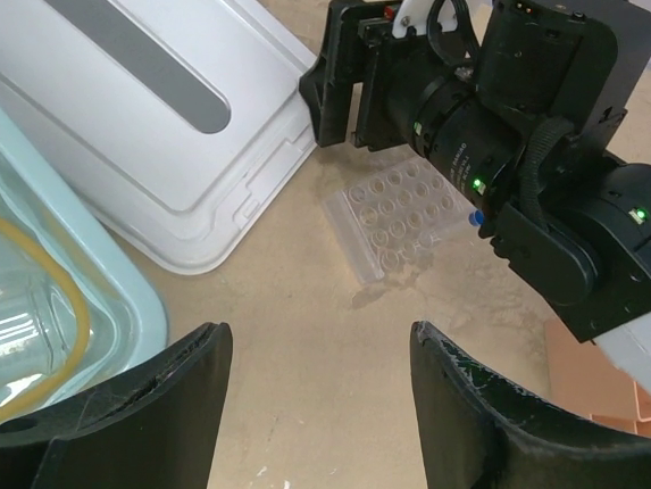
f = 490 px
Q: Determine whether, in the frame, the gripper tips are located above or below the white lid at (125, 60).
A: Below
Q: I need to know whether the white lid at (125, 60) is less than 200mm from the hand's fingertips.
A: No
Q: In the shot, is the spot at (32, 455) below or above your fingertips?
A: Below
